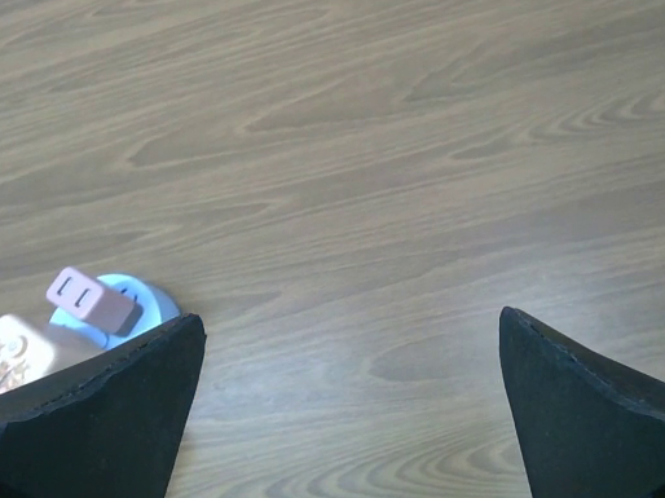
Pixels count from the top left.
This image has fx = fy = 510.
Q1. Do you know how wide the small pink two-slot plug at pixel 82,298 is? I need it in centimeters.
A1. Roughly 2.7 cm

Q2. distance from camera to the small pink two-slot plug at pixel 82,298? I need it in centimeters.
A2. Roughly 32.3 cm

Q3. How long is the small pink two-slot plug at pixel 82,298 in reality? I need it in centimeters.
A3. Roughly 5.3 cm

